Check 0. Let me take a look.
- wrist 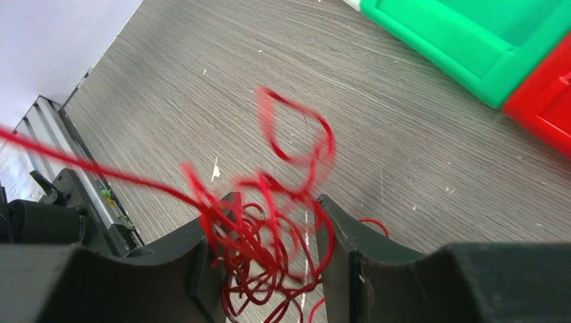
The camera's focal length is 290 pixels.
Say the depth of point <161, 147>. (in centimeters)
approximately 31.1 cm
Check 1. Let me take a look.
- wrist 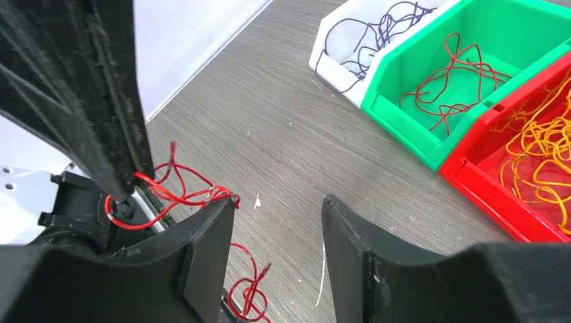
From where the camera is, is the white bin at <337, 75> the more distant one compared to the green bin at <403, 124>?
yes
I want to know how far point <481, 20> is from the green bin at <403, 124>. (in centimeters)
approximately 16.4 cm
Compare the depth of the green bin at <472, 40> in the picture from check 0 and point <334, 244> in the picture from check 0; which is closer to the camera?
point <334, 244> in the picture from check 0
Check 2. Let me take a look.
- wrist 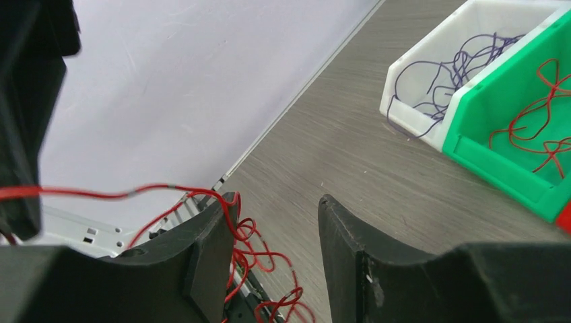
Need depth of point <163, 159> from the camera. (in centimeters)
approximately 62.4 cm
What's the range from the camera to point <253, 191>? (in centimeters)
approximately 54.1 cm
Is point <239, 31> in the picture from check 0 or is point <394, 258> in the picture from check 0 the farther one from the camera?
point <239, 31> in the picture from check 0
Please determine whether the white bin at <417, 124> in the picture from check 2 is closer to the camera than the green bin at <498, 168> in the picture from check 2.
no
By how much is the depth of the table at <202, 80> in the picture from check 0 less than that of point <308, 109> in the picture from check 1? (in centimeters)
11.4 cm
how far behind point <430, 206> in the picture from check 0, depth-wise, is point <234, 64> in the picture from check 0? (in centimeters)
approximately 12.0 cm
